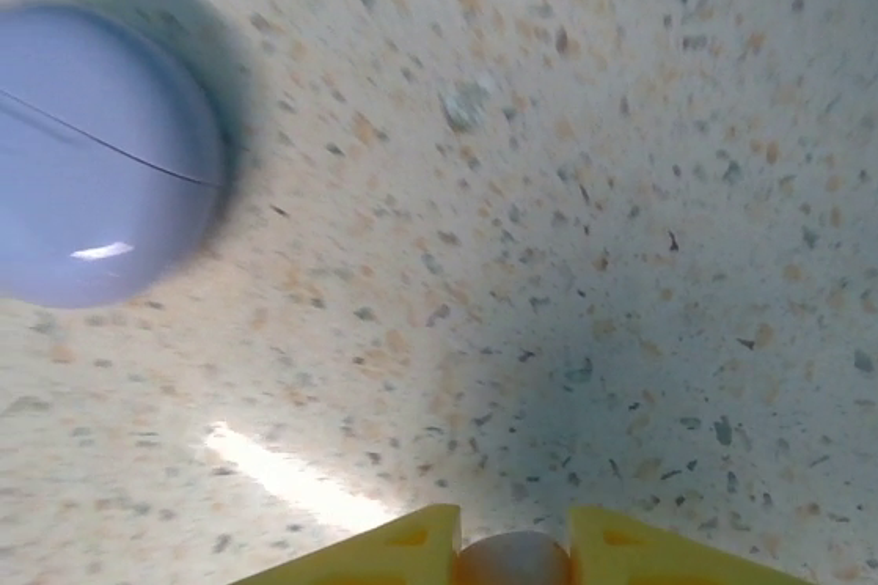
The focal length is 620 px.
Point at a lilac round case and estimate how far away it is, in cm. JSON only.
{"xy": [113, 176], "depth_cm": 9.5}
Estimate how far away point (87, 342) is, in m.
0.117
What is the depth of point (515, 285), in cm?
10.9
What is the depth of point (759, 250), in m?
0.105
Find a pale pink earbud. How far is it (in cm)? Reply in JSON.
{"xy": [514, 576], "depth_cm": 8.5}
